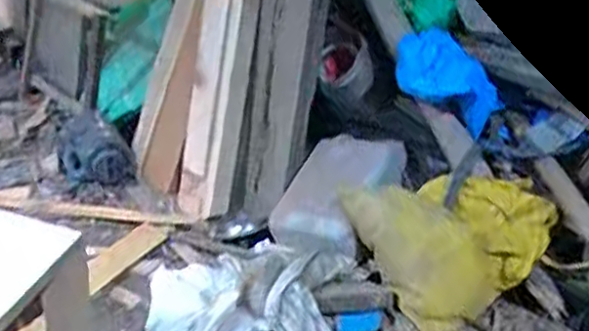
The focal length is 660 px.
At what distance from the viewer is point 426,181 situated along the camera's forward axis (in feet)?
4.623

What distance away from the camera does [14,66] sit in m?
2.717

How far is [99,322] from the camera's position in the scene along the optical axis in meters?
1.237

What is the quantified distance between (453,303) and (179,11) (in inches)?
42.15

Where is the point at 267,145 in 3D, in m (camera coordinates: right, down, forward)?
(-0.063, -0.045, 1.524)

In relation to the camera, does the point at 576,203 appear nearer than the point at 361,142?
Yes

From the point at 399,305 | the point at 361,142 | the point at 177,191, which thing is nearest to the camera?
the point at 399,305

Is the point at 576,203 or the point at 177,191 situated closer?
the point at 576,203

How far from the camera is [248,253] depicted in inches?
51.38

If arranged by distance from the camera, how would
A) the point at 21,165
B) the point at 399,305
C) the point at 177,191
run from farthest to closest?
the point at 21,165 > the point at 177,191 > the point at 399,305

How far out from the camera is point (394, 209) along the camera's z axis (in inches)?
49.53

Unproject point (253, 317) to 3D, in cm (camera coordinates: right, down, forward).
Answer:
(-6.6, 24.4, 106.1)

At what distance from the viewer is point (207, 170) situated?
1.553 m

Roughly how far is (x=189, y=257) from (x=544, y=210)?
0.708 metres

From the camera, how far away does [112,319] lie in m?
1.258

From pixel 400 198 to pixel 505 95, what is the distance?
0.983 ft

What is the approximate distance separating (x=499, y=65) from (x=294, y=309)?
67.1 centimetres

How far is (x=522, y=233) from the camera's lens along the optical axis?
1179 millimetres

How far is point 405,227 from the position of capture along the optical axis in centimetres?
121.1

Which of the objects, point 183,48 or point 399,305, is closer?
point 399,305

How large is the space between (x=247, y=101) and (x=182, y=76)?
12.09 inches

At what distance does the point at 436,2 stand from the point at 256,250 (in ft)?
2.157

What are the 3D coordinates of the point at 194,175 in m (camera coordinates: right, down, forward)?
(-0.239, 0.023, 1.589)
